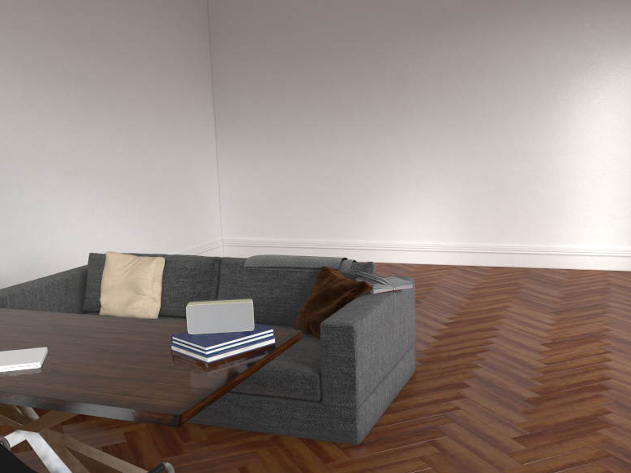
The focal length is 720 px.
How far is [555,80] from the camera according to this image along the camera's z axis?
7.75m

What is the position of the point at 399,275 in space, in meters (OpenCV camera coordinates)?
(0.93, 0.43, 7.97)

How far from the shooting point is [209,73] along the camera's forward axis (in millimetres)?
9187

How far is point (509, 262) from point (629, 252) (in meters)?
1.25

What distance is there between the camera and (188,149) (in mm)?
8750

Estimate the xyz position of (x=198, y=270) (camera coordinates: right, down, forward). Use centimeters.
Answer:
(-81, 23, 500)

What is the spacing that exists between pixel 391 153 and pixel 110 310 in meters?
4.45

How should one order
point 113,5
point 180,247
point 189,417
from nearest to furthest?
point 189,417
point 113,5
point 180,247

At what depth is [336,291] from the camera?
14.2 ft

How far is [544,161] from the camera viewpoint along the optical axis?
311 inches

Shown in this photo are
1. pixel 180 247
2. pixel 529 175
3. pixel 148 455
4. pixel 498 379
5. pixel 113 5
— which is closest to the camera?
pixel 148 455

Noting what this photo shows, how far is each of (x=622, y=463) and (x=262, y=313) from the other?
2319 millimetres

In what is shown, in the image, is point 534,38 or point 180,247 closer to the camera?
point 534,38

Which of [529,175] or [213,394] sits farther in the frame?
[529,175]

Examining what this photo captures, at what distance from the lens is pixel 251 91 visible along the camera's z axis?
9.08m

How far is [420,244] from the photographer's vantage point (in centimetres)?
856

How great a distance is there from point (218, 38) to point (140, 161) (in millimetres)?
2198

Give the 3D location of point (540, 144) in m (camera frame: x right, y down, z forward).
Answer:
(2.44, -0.99, 7.90)

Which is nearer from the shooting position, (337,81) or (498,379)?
(498,379)

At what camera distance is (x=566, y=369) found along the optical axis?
4.75m

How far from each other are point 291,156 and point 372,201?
1178 mm

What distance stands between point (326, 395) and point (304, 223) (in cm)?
542

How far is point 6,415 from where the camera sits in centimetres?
317
